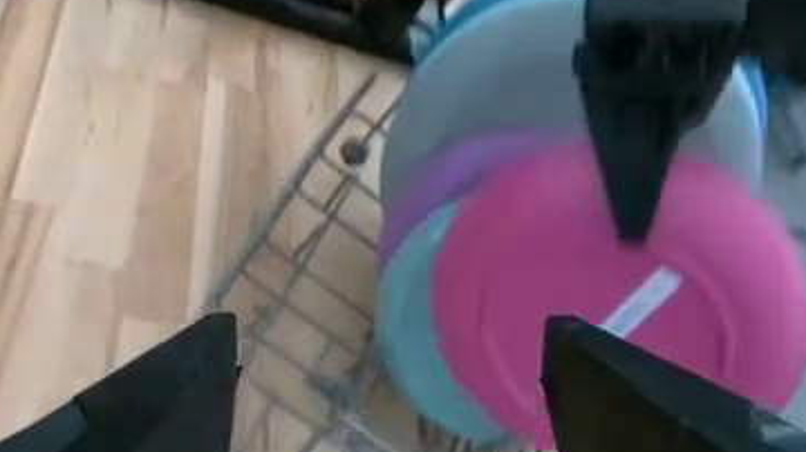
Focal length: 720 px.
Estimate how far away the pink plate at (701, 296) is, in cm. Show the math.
True size ≈ 17.8 cm
Opposite edges: (434, 316), (799, 255)
Size in pixels = √((799 − 434)² + (316 − 255)²) = 370 px
Depth = focal length × true size / size in pixels = 720 × 17.8 / 370 = 34.6 cm
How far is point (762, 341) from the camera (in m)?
0.33
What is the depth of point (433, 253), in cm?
43.5
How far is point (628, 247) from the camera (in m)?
0.34
